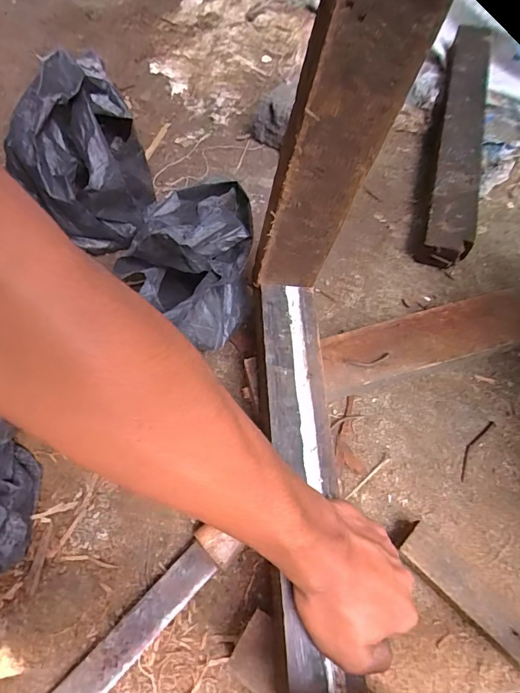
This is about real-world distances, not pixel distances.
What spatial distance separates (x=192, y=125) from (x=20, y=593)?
641 millimetres

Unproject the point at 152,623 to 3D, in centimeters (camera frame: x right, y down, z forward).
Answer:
(-8.9, 23.0, 34.9)

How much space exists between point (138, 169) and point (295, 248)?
0.906 ft

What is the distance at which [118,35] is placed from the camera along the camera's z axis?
78.8 centimetres

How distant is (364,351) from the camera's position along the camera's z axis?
16.90 inches

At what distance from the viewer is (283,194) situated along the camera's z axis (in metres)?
0.32

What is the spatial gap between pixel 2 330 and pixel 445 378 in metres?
0.43

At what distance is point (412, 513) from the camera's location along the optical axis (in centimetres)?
39.8

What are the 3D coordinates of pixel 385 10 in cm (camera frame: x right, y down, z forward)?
(6.6, -17.7, 22.2)

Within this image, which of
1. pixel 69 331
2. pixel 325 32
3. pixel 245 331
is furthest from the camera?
pixel 245 331

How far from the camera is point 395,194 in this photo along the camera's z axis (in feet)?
1.93

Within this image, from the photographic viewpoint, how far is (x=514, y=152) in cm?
60.3

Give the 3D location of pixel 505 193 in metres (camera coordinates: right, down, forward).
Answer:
(0.339, -0.211, 0.582)

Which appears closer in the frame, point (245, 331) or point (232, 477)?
point (232, 477)

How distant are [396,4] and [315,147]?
0.09m

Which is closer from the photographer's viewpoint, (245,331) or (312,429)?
(312,429)

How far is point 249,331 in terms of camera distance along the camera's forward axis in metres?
0.50

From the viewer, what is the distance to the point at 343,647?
0.27m

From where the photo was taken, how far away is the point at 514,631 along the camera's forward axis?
33.3 centimetres

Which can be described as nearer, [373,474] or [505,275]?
[373,474]

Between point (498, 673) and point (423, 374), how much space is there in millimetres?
261

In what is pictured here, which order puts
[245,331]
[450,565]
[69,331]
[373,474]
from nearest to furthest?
[69,331], [450,565], [373,474], [245,331]

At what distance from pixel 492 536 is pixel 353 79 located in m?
0.39
